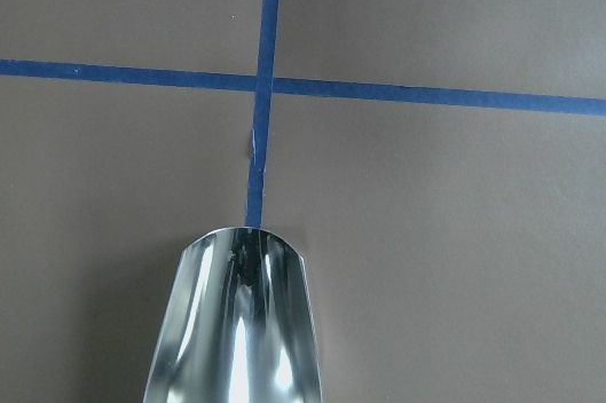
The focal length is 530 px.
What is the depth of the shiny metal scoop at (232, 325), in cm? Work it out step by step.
Actual size ~ 8.7 cm
Edge pixels: (162, 325), (313, 325)
Size in the image = 313 - 162 = 151 px
Depth = focal length * actual size / size in the image = 530 * 8.7 / 151 = 30.5 cm
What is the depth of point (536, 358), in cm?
32.2
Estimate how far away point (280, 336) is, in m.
0.31
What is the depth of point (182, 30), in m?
0.34
